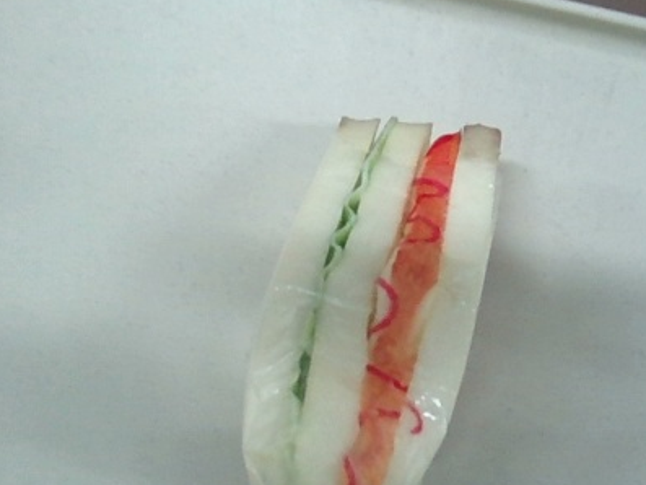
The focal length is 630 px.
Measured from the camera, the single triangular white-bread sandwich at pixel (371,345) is thirteen centimetres away.
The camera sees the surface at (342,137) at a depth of seventeen centimetres.
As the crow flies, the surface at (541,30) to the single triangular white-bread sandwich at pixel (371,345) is thirteen centimetres.
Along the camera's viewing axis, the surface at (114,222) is twenty-three centimetres out.
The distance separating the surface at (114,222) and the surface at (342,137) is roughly ten centimetres.
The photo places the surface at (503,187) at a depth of twenty-one centimetres.
